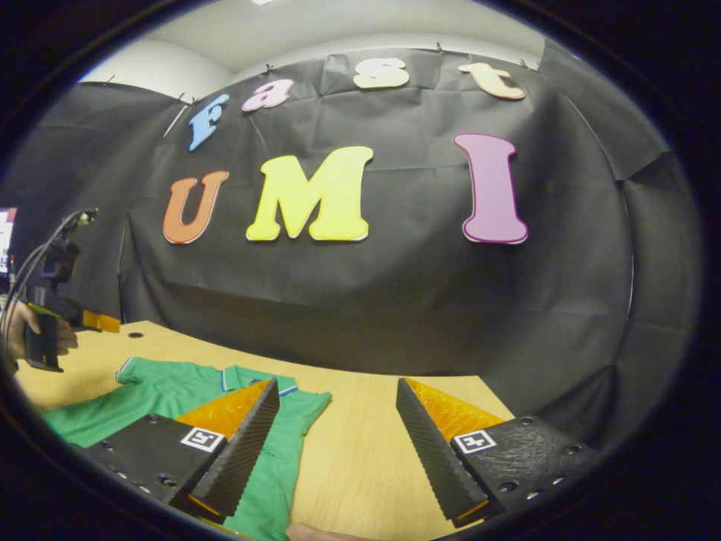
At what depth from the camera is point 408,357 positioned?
54.4cm

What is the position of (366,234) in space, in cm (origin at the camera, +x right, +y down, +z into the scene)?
(1.4, -9.4, 54.4)

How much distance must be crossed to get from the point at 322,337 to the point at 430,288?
294mm

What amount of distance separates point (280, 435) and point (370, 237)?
1.573 feet

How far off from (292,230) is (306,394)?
17.40 inches

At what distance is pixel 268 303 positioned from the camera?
584mm

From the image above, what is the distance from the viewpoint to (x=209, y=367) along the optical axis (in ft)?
1.43

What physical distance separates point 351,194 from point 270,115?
0.53 meters

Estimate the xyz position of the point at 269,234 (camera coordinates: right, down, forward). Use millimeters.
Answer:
(-240, -112, 604)

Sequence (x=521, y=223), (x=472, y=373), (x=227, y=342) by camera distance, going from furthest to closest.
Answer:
(x=227, y=342)
(x=472, y=373)
(x=521, y=223)

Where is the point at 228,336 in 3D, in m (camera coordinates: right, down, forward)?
(-0.392, 0.223, 0.616)

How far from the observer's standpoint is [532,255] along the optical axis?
459mm

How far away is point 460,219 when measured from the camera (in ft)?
1.59

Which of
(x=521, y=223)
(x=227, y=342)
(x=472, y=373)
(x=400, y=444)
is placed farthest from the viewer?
(x=227, y=342)

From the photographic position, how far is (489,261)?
0.48 m

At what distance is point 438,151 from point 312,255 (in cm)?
44.2

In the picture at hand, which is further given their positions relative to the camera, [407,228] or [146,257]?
[146,257]

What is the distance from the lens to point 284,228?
0.60m

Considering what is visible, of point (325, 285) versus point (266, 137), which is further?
point (266, 137)

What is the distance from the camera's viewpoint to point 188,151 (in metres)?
0.72

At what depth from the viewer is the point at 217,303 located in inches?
24.19

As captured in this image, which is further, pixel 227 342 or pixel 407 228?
pixel 227 342

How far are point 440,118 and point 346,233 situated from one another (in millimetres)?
480
